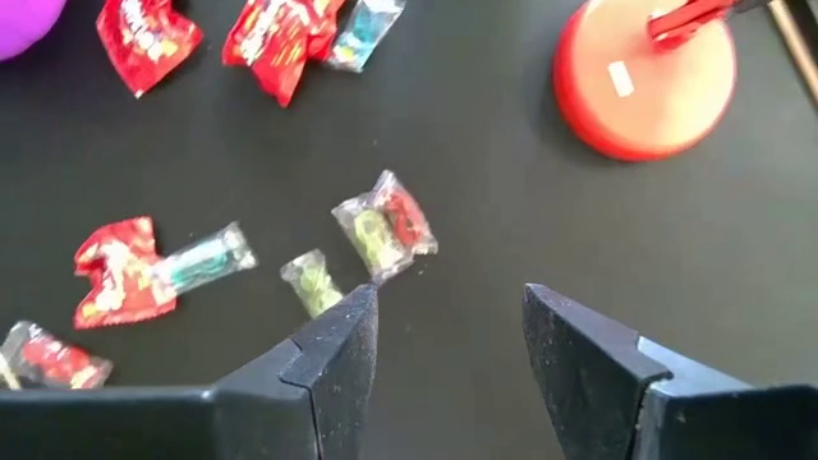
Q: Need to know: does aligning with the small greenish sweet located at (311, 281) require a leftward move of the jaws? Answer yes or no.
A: yes
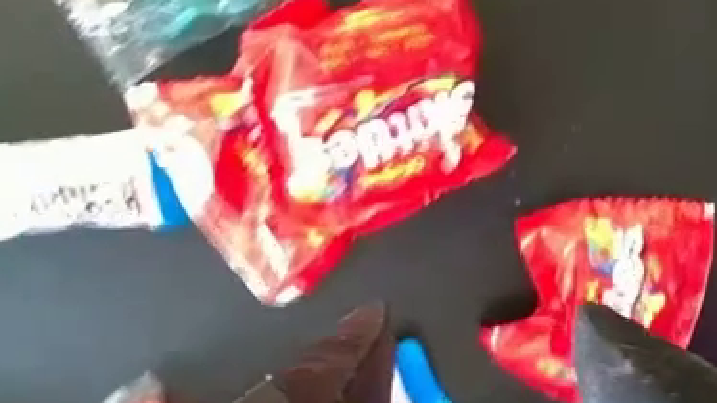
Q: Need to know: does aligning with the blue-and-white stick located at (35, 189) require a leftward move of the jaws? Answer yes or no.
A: yes
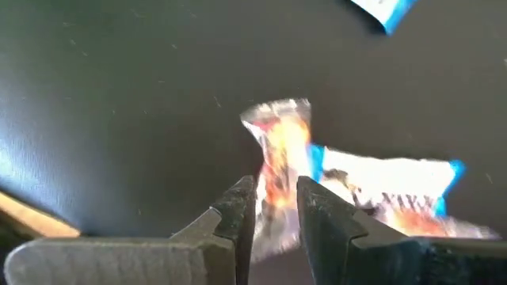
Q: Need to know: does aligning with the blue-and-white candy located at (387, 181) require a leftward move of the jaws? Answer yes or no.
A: no
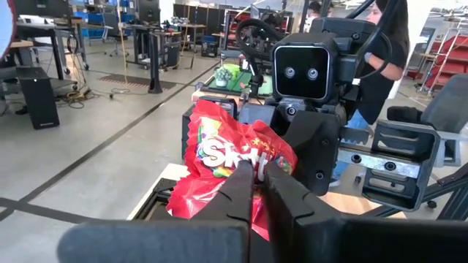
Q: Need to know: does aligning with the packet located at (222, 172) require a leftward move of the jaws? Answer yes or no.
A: yes
